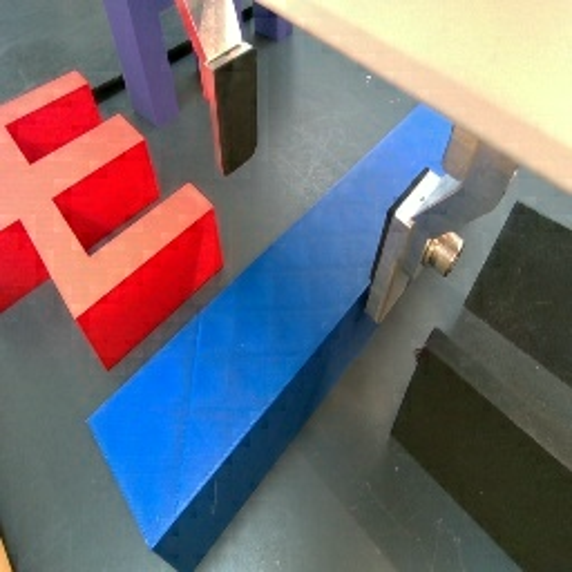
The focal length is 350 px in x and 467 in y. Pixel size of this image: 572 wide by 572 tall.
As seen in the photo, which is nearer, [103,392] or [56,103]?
[103,392]

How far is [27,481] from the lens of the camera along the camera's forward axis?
0.432 feet

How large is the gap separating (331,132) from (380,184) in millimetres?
89

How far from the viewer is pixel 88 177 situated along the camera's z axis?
17.6 centimetres

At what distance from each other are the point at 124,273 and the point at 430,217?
11.5 cm

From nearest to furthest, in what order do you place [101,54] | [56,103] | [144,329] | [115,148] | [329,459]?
[329,459], [144,329], [115,148], [56,103], [101,54]

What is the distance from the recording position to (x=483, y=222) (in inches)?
7.53

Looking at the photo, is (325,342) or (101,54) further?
(101,54)

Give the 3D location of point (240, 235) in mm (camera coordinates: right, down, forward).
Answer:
(-21, -22, 193)

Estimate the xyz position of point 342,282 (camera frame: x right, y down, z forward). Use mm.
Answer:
(23, -2, 129)

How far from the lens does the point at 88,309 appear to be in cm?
13.4

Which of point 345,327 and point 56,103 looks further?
point 56,103

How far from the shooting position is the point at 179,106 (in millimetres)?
264

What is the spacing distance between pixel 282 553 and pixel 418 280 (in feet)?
0.368

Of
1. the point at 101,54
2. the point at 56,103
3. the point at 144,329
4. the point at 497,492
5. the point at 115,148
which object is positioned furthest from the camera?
the point at 101,54

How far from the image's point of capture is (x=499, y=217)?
19.2 cm

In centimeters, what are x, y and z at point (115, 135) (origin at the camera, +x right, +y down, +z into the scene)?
(-9.1, -6.4, 19.2)

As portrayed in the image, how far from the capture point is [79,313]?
132 millimetres

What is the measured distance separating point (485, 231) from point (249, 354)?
148 mm

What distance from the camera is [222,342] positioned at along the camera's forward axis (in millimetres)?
119

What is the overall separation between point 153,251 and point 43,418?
6.9cm

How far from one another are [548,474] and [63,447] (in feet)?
0.532

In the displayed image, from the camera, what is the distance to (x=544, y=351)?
0.139 meters
